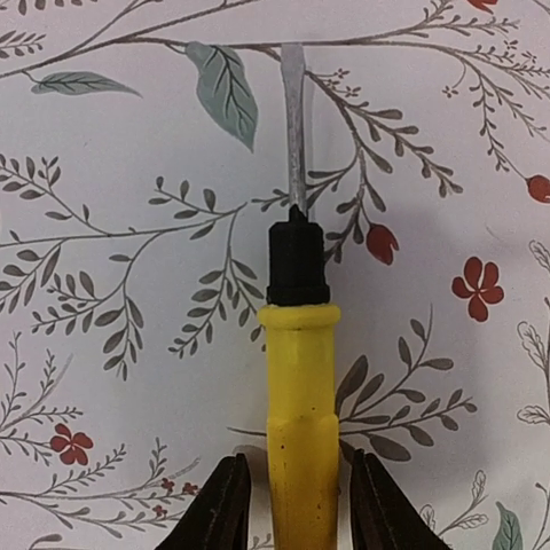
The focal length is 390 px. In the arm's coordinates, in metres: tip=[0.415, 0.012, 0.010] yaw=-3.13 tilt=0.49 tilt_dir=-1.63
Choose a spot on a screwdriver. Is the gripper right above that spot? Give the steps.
Screwdriver: at (299, 317)
Spot straight below the gripper: (298, 472)
Error right in the picture ≈ 0.000 m
Error up in the picture ≈ 0.042 m
Picture right, in the arm's axes = (cos(yaw), sin(yaw)) = (cos(-3.13), sin(-3.13)) = (-1.000, -0.012)
Picture up, in the arm's axes = (-sin(yaw), cos(yaw)) = (0.012, -1.000)
Move = error right × picture right + error up × picture up = 0.000 × (-1.000, -0.012) + 0.042 × (0.012, -1.000) = (0.001, -0.042) m
New position = tip + move = (0.415, 0.012) + (0.001, -0.042) = (0.416, -0.030) m
Distance to move = √(0.001² + (-0.042)²) = 0.042 m
Lined up (within 0.02 m)? 0.042 ≥ 0.02, so no
